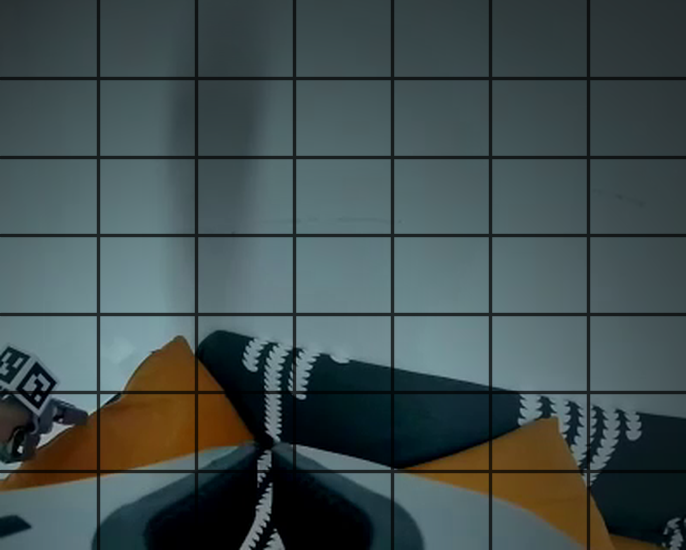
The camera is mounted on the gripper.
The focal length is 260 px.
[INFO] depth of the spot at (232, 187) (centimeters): 48.2
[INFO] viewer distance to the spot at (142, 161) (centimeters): 49.9
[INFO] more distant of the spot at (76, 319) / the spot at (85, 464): spot at (76, 319)
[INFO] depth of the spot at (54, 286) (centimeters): 64.7
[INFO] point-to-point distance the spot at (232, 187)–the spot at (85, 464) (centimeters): 59.3
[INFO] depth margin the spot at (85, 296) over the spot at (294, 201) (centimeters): 34.0
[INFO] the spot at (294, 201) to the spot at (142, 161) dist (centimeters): 41.8
